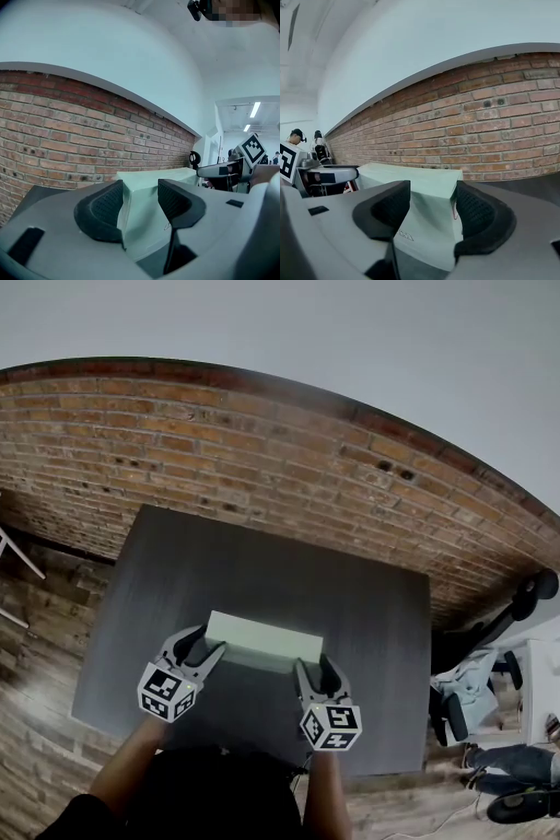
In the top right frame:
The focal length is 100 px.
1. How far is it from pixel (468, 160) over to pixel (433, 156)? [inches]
About 9.1 inches apart.
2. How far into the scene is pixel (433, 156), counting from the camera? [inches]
Looks like 25.9 inches.
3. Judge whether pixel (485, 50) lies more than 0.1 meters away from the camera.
Yes.
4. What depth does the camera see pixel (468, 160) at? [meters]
The camera is 0.534 meters from pixel (468, 160).
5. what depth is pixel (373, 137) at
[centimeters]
About 99.4 centimeters.
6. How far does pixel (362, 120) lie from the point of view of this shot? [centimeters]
The depth is 107.3 centimeters.
